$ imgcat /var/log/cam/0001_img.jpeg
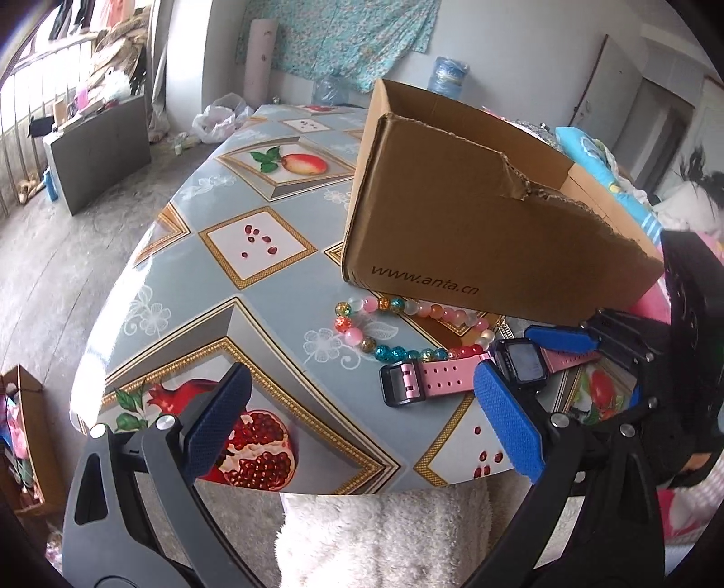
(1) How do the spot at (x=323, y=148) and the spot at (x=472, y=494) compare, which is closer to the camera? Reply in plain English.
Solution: The spot at (x=472, y=494) is closer to the camera.
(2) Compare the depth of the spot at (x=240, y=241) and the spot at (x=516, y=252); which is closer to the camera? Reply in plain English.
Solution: Should be the spot at (x=516, y=252).
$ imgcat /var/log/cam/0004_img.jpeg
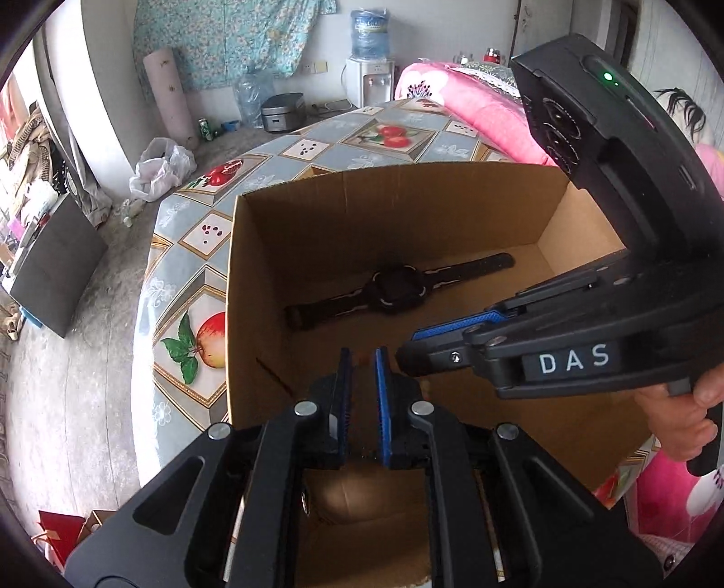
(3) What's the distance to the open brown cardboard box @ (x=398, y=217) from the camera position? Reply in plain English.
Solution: 0.220 metres.
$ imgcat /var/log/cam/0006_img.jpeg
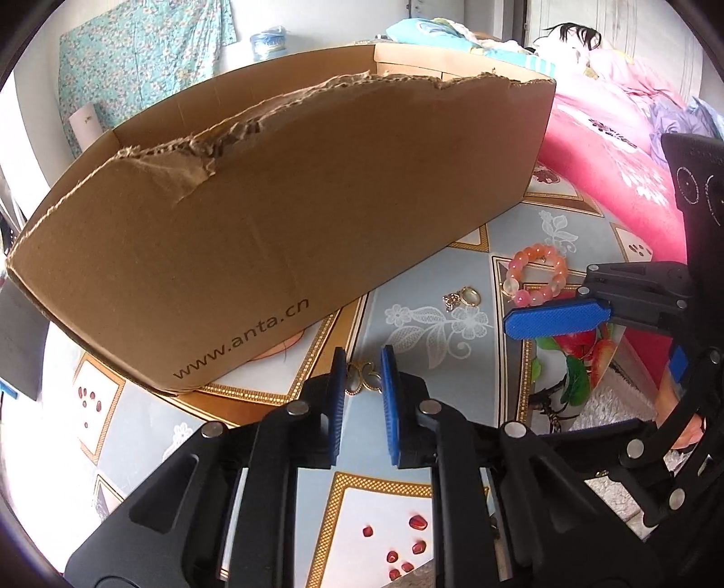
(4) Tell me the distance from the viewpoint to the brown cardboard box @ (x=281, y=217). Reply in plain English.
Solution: I'd say 0.087 metres.
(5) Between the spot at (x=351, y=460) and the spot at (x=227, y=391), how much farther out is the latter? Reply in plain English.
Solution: 0.020 metres.
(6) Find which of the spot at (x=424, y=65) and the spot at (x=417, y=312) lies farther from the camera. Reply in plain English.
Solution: I think the spot at (x=424, y=65).
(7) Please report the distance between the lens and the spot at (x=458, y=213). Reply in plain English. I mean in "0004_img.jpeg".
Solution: Close to 0.227 metres.
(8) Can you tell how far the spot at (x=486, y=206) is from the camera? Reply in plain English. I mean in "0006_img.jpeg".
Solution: 0.169 metres.
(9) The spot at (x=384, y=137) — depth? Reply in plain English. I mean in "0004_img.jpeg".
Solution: Estimated at 0.420 metres.
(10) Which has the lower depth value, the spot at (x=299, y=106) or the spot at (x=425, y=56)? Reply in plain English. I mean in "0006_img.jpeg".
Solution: Should be the spot at (x=299, y=106).
